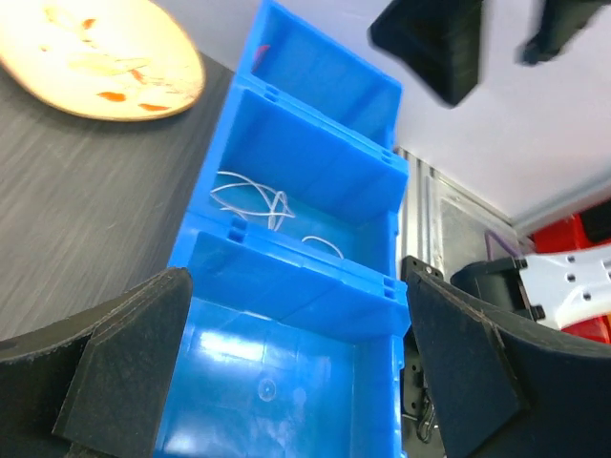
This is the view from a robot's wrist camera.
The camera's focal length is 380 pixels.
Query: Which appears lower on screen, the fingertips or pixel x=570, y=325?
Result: Pixel x=570, y=325
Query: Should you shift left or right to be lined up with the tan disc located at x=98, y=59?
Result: Left
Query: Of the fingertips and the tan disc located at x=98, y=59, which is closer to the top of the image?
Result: The tan disc located at x=98, y=59
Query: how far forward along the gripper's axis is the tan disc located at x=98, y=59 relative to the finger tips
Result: ~302 millimetres
